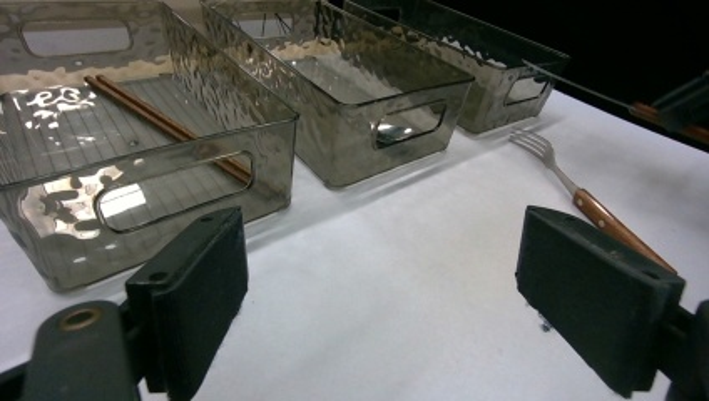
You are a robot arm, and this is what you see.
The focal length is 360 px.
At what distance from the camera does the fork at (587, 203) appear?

Approx. 31.6 centimeters.

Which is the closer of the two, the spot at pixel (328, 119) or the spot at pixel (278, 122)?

The spot at pixel (278, 122).

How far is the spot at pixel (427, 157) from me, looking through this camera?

Approx. 35.7 centimeters.

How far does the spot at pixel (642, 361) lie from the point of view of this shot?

Approx. 6.5 centimeters.

